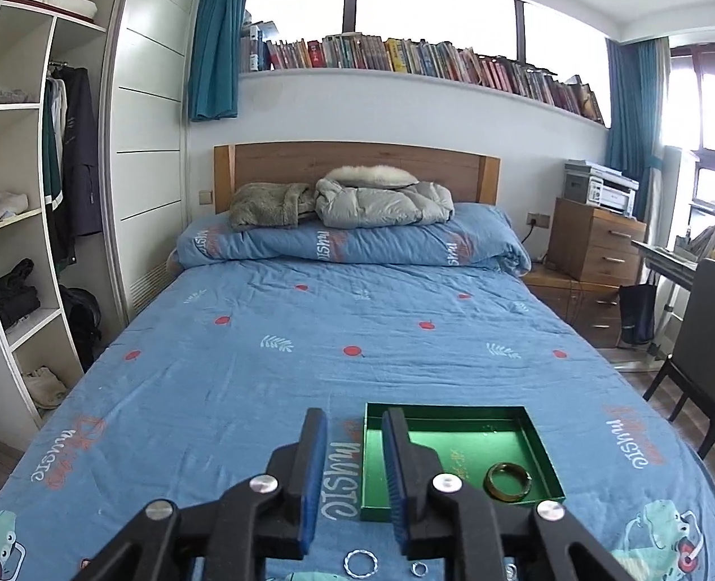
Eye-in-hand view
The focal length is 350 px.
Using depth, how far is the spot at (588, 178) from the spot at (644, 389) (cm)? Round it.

124 cm

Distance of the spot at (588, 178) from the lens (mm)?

1564 mm

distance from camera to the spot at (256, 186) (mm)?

1473 mm

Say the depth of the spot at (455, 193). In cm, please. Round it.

181 cm

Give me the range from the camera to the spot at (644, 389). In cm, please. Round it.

142 cm

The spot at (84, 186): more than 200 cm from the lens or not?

no

